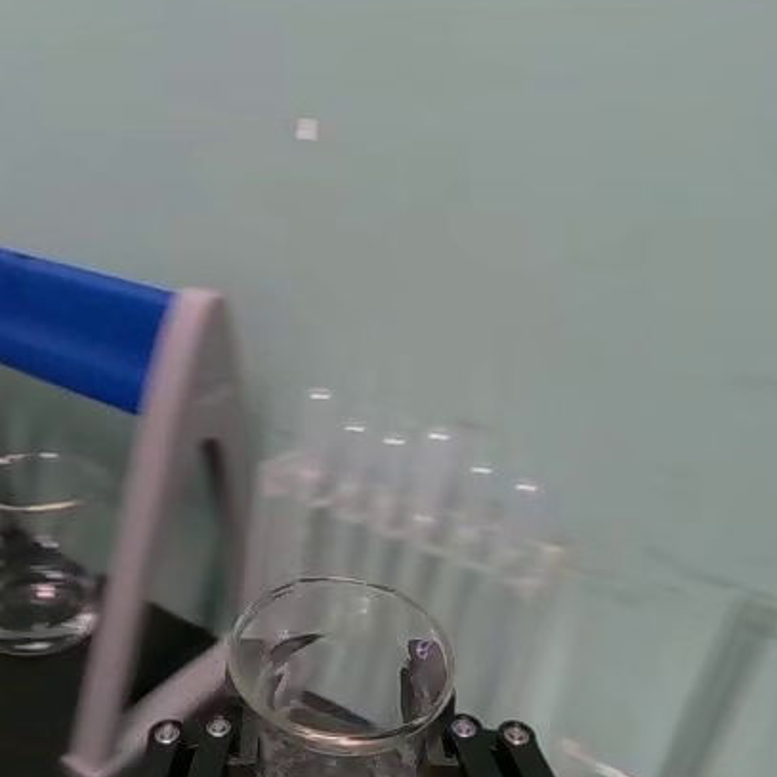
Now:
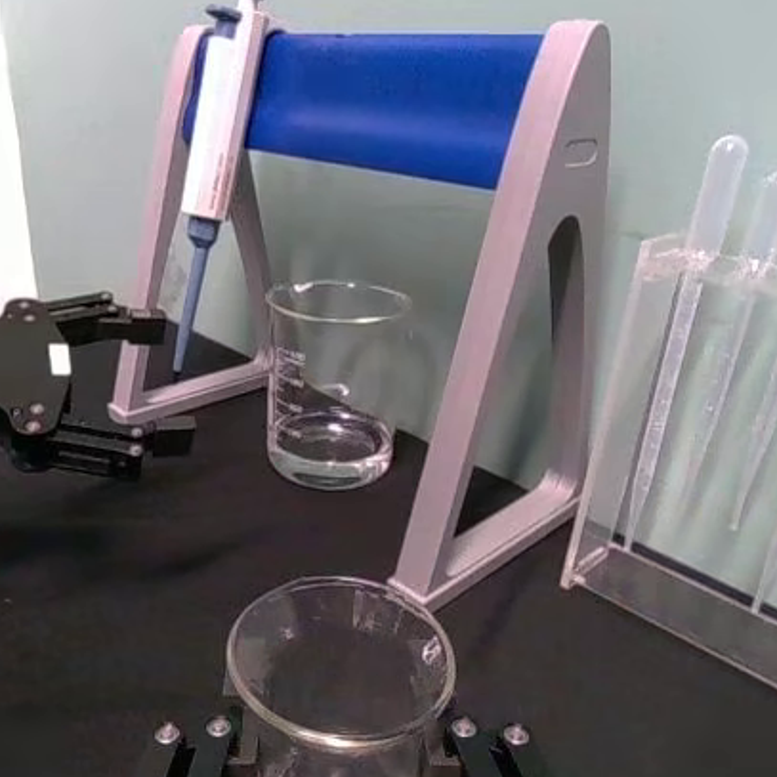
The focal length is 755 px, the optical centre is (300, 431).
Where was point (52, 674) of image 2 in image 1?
out of view
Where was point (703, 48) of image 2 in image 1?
[317, 297]
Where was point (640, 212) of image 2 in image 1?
[285, 415]
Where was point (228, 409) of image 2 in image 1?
out of view
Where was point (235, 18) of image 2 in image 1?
out of view
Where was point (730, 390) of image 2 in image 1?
[356, 566]
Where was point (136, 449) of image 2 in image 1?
out of view
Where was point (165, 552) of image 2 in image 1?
out of view
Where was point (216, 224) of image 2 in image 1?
out of view
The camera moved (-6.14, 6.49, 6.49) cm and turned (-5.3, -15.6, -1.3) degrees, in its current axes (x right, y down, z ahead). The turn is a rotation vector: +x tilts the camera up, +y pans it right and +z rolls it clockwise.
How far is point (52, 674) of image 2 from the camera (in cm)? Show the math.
Match in image 1: out of view, so can't triangulate
Depth by eye ≈ 33.7 cm
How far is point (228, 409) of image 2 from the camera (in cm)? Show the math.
Match in image 1: out of view, so can't triangulate
Depth by eye ≈ 60.1 cm
